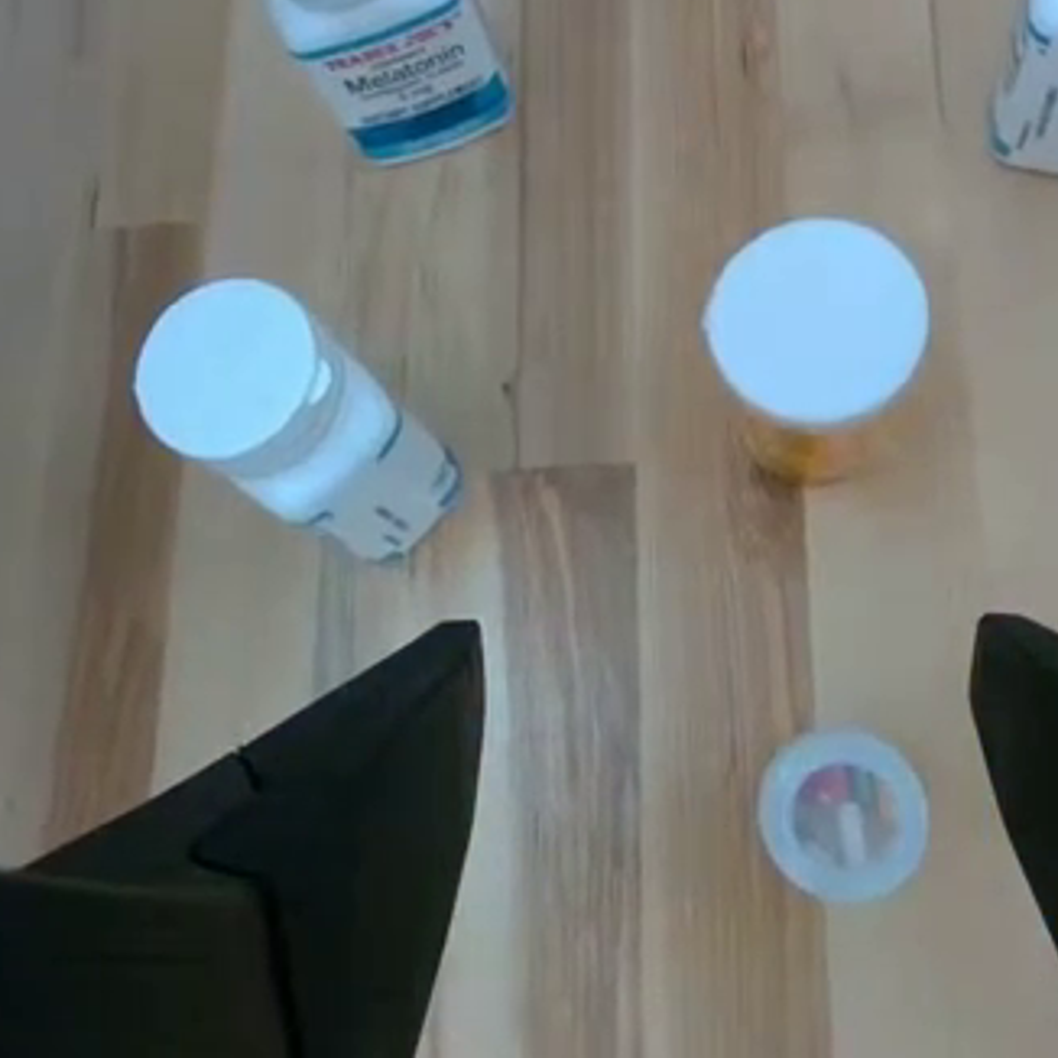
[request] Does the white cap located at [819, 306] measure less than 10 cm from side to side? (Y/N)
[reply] Y
